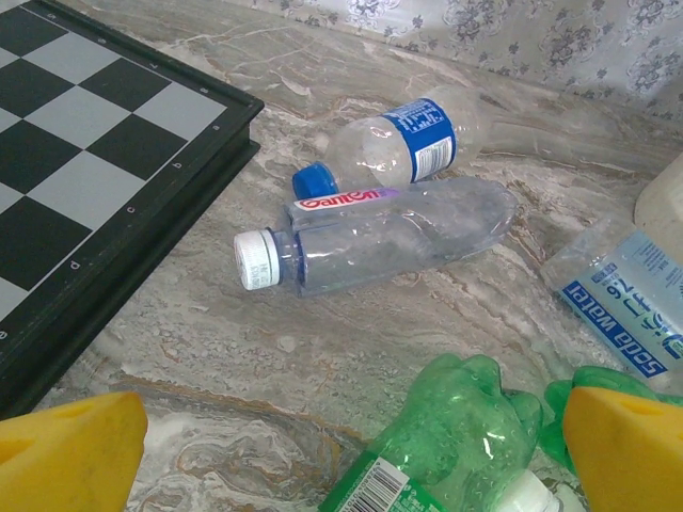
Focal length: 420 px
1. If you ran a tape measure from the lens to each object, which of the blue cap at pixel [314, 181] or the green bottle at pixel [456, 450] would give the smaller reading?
the green bottle
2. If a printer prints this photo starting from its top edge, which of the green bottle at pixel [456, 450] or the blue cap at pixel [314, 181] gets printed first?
the blue cap
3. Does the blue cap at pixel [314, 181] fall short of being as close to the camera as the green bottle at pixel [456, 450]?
yes
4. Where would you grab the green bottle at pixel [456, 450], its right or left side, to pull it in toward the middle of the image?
left
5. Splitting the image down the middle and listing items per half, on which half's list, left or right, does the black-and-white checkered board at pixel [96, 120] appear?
left
